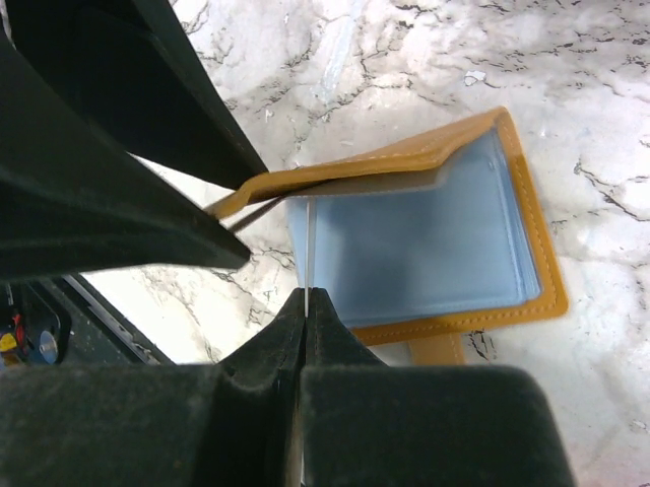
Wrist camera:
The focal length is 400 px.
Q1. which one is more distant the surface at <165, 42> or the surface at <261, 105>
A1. Looks like the surface at <261, 105>.

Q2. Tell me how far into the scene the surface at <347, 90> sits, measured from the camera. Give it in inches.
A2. Roughly 7.0 inches from the viewpoint.

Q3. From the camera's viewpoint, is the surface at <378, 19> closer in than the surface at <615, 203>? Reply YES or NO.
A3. NO

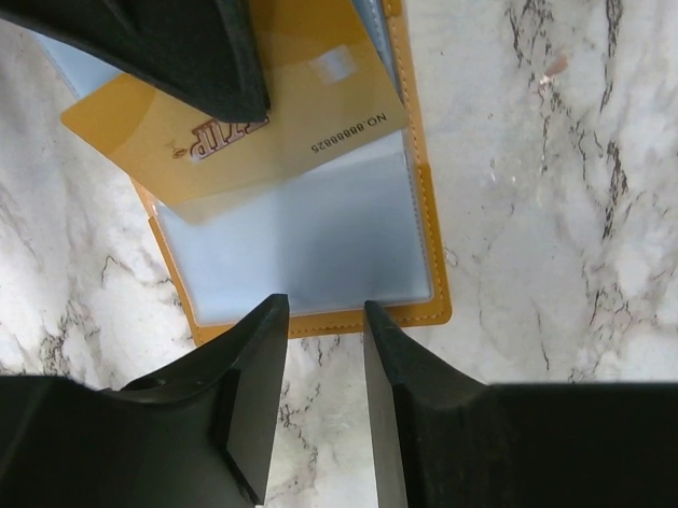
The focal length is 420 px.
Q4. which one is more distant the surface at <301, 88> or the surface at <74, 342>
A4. Looks like the surface at <74, 342>.

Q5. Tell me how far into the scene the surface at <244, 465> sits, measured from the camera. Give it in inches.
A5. Roughly 3.3 inches from the viewpoint.

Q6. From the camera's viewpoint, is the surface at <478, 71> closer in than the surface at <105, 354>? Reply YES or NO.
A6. YES

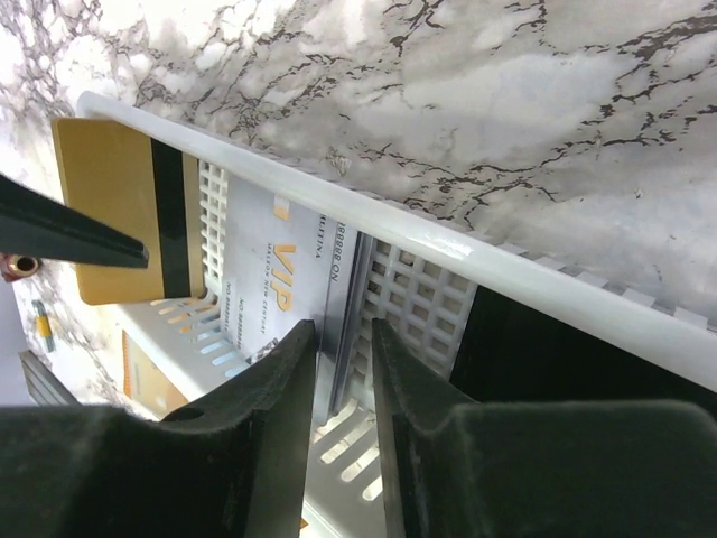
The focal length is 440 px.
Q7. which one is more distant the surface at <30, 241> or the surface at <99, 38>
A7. Looks like the surface at <99, 38>.

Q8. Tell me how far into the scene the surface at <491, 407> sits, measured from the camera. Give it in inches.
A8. Roughly 1.3 inches from the viewpoint.

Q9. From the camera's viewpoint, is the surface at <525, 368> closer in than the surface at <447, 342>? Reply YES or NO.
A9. YES

